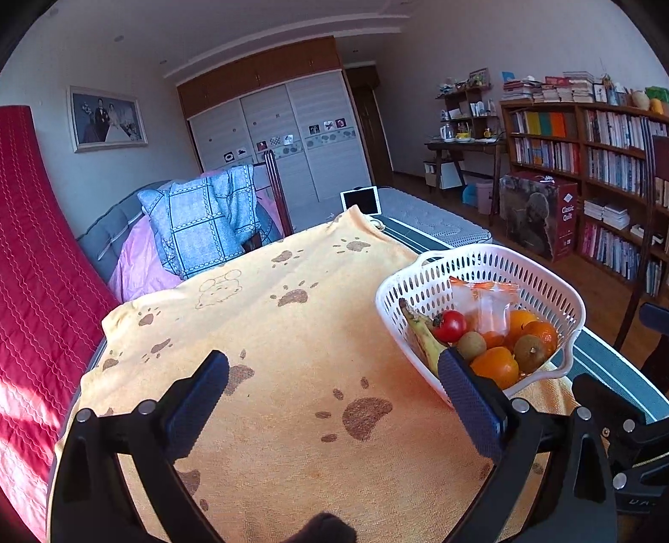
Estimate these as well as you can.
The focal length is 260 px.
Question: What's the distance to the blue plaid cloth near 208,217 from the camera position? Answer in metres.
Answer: The depth is 0.685 metres.

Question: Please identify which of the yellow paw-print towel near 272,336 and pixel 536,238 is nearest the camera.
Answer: The nearer one is the yellow paw-print towel near 272,336.

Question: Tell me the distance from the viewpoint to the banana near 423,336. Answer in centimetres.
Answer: That's 15.3 centimetres.

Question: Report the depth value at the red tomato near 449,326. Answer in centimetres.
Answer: Around 20.2 centimetres.

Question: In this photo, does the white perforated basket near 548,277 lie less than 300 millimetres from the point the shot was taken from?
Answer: yes

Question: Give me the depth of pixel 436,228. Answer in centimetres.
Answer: 130.5 centimetres or so.

